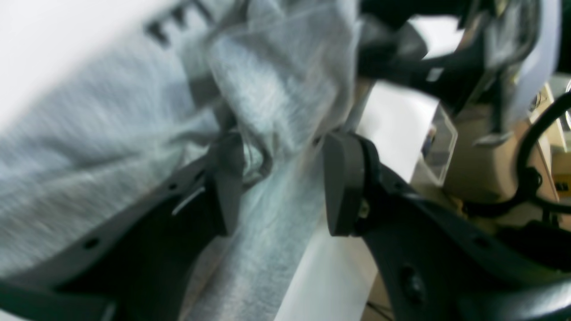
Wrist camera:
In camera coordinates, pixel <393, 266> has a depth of 7.8 cm.
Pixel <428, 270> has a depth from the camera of 6.4 cm.
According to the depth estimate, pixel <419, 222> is 6.7 cm from the camera.
